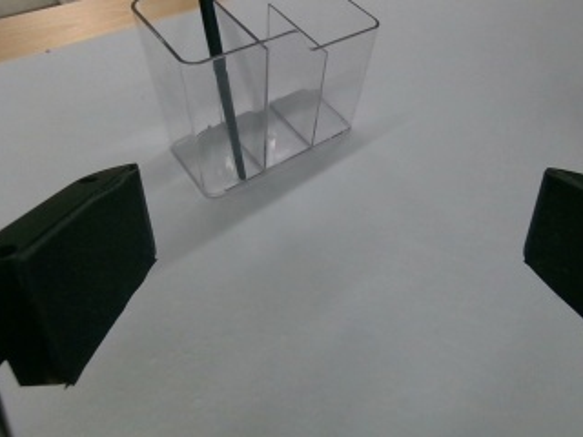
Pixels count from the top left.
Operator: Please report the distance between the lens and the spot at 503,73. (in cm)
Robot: approximately 36.5 centimetres
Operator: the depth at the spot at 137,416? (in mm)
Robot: approximately 188 millimetres
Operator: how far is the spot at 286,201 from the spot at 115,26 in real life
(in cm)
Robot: approximately 28.0 centimetres
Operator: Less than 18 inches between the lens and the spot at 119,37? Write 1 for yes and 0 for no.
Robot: 1
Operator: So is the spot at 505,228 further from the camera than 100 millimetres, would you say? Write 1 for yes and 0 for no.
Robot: 1
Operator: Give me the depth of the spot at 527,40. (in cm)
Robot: approximately 40.0 centimetres
